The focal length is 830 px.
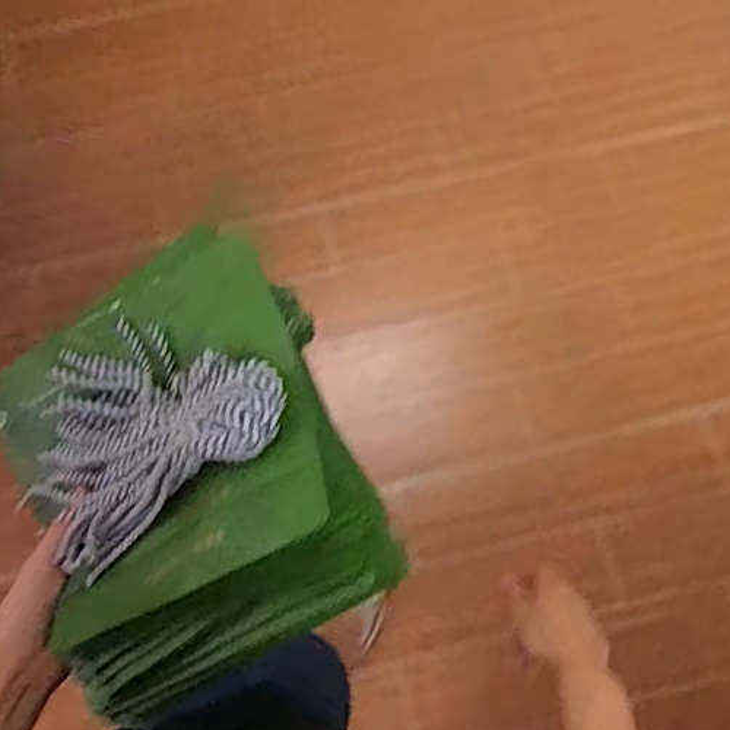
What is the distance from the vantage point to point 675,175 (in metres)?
1.75

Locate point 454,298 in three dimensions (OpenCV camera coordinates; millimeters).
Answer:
(175, -129, 1616)

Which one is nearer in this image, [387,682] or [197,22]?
[387,682]

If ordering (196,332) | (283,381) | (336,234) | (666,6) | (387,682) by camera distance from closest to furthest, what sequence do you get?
(283,381), (196,332), (387,682), (336,234), (666,6)

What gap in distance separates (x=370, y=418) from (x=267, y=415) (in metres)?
1.07

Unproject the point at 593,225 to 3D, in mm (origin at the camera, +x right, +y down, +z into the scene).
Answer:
(468, -286, 1705)

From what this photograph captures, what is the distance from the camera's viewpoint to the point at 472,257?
1654 mm

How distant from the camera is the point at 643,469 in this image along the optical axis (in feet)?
4.95

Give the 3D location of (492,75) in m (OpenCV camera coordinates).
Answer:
(0.276, -0.626, 1.801)

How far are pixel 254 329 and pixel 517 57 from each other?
151.9cm

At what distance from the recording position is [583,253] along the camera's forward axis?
167.6cm

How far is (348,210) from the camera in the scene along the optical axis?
5.522 ft

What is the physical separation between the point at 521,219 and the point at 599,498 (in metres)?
0.59

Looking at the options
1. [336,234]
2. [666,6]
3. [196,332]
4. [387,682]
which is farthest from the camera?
[666,6]

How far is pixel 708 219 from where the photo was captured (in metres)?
1.69

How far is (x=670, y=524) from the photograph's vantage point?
1480mm

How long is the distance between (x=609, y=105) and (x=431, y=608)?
1.14 m

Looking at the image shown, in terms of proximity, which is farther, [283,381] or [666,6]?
[666,6]

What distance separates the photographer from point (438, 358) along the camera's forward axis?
157.2cm

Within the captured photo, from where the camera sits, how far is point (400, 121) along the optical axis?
1769 millimetres

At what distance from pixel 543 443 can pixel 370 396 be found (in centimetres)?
33.3

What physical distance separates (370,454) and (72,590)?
1025 mm
